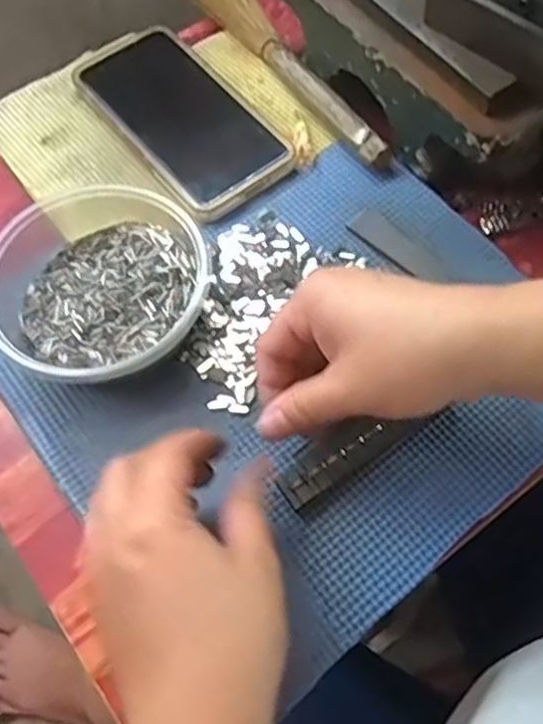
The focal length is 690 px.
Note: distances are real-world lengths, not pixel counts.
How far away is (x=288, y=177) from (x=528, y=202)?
5.89 inches

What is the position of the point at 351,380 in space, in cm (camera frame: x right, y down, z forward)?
(3.3, 0.8, 28.1)

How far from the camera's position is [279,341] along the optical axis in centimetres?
31.5

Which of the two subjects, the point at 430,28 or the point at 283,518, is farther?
the point at 430,28

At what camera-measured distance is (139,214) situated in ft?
1.31

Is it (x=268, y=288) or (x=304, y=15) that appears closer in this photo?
(x=268, y=288)

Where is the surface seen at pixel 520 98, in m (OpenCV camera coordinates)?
(0.135, -0.143, 0.370)

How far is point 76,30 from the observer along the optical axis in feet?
2.12

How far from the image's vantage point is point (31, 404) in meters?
0.38

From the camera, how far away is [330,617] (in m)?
0.32

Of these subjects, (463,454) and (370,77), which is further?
(370,77)

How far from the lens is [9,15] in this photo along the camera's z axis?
2.056ft

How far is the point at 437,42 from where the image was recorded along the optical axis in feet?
1.23

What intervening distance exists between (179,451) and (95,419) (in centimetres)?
10.1

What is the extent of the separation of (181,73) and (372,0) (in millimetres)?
138

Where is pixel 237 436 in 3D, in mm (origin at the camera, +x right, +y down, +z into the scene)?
(-17, 39, 360)

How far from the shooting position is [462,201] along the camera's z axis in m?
0.43

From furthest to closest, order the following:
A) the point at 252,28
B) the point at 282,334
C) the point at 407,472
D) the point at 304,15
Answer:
the point at 252,28 → the point at 304,15 → the point at 407,472 → the point at 282,334

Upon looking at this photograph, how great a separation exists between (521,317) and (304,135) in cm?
23.4

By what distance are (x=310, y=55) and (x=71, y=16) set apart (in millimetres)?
301

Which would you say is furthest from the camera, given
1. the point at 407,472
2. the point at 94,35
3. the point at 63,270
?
the point at 94,35

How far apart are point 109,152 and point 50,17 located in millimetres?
269

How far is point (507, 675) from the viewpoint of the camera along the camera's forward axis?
1.215 feet
